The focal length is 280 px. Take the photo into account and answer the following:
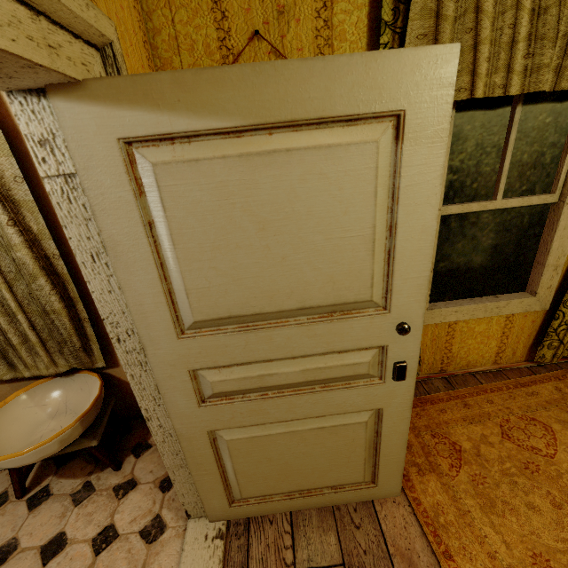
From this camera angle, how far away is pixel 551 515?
1518 mm

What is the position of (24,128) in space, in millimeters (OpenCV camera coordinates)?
(-733, -440, 802)

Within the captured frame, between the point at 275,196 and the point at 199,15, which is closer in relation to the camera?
the point at 275,196

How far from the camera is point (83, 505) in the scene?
1800 mm

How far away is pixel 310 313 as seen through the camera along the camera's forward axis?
3.64 ft

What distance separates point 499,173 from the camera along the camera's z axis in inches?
73.0

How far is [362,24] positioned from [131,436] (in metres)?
3.06

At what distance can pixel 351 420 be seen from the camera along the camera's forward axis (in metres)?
1.36

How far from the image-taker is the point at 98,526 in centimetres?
168

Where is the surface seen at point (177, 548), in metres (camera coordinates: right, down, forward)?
(-0.58, 1.45, 1.55)

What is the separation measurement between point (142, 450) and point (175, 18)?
2667mm

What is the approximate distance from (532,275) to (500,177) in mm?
876

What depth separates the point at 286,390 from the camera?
4.17 feet

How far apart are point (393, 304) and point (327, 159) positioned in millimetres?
595

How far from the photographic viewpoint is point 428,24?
130 centimetres

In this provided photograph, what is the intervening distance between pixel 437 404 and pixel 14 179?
3.09 m

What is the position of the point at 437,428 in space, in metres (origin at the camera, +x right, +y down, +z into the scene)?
(1.09, 1.03, 2.03)

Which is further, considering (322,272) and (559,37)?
(559,37)

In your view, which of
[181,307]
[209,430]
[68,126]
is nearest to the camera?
[68,126]

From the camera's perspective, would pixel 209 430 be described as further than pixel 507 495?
No

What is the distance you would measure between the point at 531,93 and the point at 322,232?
180cm

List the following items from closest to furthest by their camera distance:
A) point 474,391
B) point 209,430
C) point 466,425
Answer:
point 209,430 → point 466,425 → point 474,391

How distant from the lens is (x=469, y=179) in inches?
73.6
